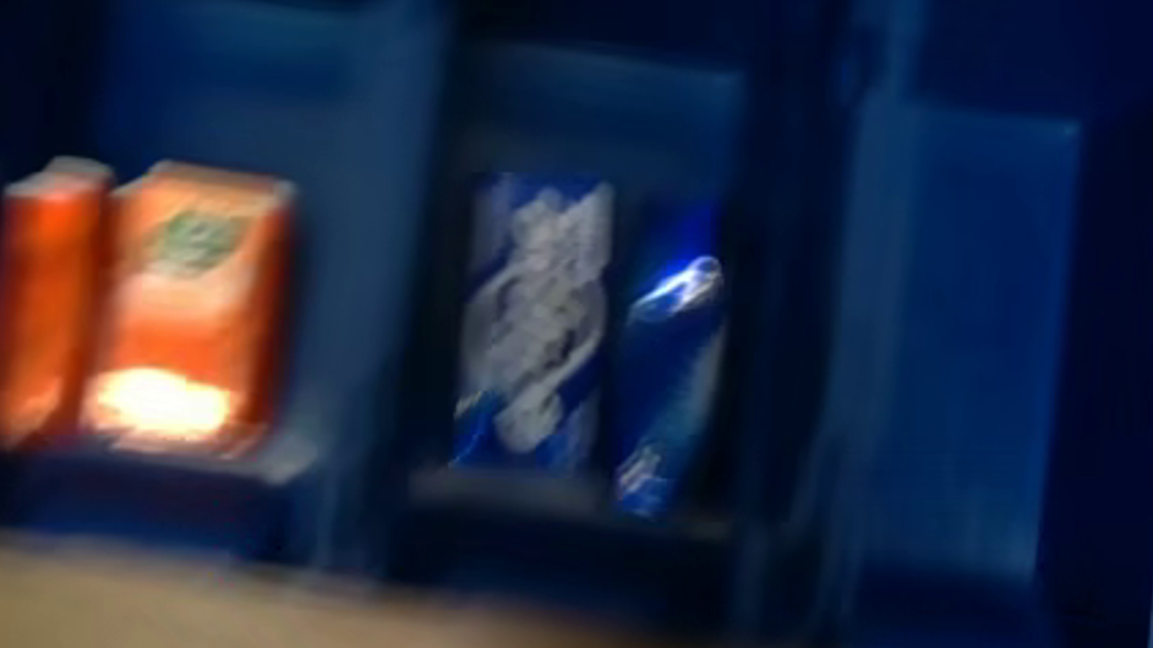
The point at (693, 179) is 0.000 metres above the tabletop.
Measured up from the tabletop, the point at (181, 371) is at 0.038 metres.
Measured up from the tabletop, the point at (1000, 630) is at 0.024 metres.
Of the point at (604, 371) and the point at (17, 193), the point at (17, 193) is higher.
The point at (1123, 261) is 0.025 metres above the tabletop.
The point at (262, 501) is 0.021 metres above the tabletop.
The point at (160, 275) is 0.037 metres above the tabletop.
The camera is 0.256 metres above the tabletop.
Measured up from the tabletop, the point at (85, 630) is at 0.000 metres.
